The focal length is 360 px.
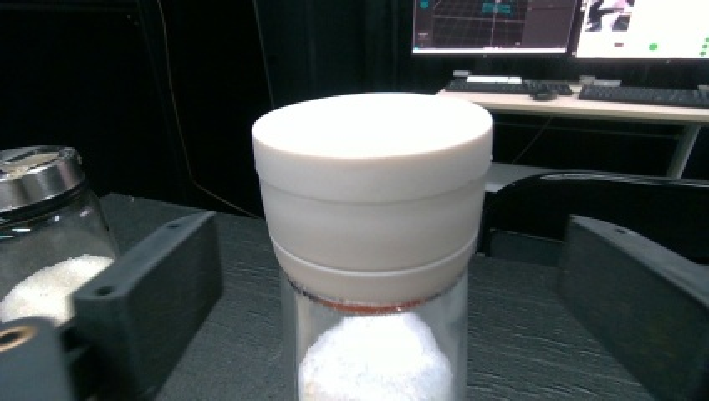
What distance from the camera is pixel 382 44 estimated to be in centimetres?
201.2

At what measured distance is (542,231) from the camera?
65.4 cm

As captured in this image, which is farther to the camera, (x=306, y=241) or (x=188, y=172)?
(x=188, y=172)

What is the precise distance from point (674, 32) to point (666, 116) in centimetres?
49.5

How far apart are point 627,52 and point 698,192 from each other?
4.042 ft

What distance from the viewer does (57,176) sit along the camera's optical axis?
0.538 ft

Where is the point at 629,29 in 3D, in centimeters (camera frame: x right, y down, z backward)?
(107.3, -66.8, -140.7)

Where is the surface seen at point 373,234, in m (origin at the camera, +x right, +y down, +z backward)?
(0.004, 0.007, -0.072)

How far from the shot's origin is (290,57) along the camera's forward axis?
146.2 cm

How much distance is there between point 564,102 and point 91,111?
1.60 meters

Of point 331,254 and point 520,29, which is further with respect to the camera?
point 520,29

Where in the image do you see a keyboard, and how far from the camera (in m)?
(644, 92), 1.279 m

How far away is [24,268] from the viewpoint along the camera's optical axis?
0.17 meters

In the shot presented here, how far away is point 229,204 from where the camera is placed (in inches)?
59.89

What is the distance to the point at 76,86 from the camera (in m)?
1.11

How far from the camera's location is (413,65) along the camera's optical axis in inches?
77.16

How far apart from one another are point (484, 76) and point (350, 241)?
6.134ft

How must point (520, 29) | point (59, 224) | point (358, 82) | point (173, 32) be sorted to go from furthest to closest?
point (358, 82), point (520, 29), point (173, 32), point (59, 224)

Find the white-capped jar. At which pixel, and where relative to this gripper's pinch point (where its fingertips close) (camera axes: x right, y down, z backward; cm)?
(372, 218), offset (-0.5, -0.3, 4.2)

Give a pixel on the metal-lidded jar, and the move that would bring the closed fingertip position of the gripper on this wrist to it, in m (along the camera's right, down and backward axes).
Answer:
[42, 226], offset (-0.150, 0.005, -0.051)
